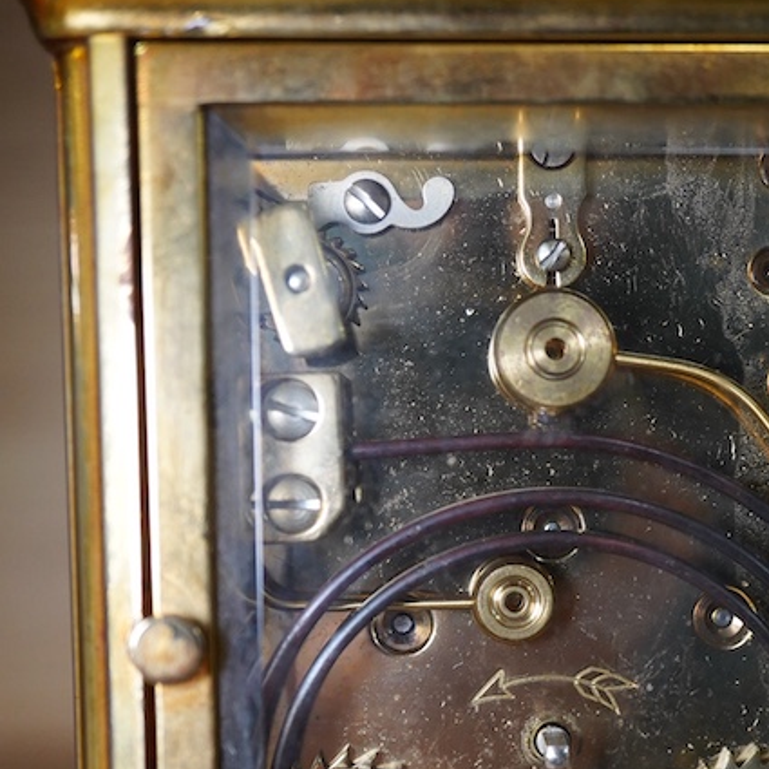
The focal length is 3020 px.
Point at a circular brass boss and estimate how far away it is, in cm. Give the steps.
Position in the image: (552, 350)
Opposite edges: (491, 375), (608, 324)
Size in pixels = √((608 - 491)² + (375 - 324)²) = 128 px
Actual size ≈ 1.2 cm
Depth = focal length · actual size / size in pixels = 3020 · 1.2 / 128 = 28.3 cm
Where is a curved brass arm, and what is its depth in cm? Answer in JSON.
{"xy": [753, 424], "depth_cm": 28.9}
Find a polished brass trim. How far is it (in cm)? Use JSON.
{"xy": [123, 607], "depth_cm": 28.3}
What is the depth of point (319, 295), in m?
0.283
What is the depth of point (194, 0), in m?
0.275
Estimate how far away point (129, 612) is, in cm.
28.3
